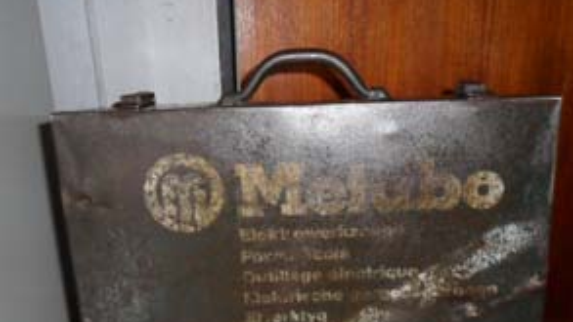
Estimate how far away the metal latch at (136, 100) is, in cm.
46.7
